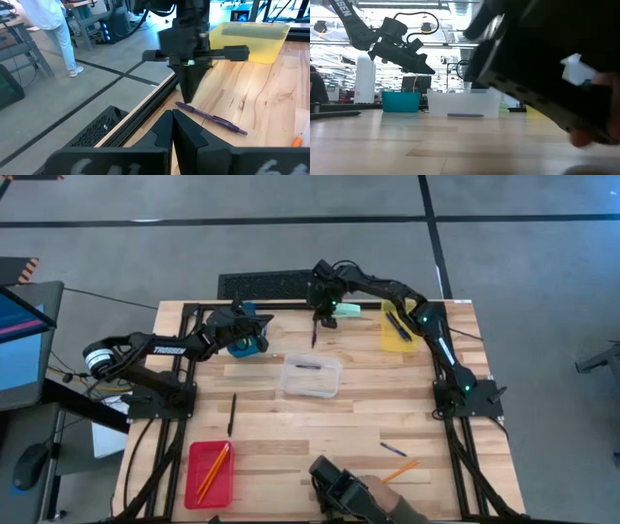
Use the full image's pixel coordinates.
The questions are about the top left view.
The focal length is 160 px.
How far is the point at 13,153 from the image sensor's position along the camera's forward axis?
134.1 centimetres

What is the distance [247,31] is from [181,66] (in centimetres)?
37.0

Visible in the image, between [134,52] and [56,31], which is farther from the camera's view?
[134,52]

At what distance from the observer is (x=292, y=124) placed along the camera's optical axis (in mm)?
256

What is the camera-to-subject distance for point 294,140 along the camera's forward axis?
233 millimetres

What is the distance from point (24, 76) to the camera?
2556mm

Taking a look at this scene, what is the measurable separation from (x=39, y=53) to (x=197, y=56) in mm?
2939

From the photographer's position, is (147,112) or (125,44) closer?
(147,112)

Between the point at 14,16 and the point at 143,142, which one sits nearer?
the point at 143,142

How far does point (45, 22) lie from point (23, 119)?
114.5cm

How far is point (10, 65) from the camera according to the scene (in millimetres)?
2709

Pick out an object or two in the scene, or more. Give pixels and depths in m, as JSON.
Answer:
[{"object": "pen", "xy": [210, 117], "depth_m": 0.283}]

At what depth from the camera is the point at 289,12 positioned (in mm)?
2657

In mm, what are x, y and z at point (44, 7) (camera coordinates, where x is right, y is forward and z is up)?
(-1271, 1756, 925)

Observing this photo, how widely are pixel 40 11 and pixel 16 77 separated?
4.659 ft

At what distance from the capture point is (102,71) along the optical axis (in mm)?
2297

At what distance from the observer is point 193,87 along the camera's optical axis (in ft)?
0.924

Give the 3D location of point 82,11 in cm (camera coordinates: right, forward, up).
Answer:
(-140.1, 292.3, 144.4)
